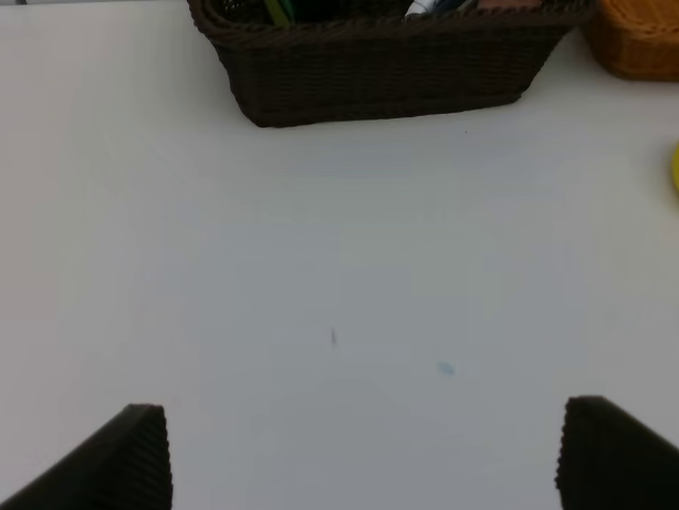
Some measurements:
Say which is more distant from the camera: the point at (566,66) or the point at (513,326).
the point at (566,66)
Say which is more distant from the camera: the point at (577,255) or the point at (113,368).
the point at (577,255)
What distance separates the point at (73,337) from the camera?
around 0.414 m
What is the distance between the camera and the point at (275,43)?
around 0.452 m
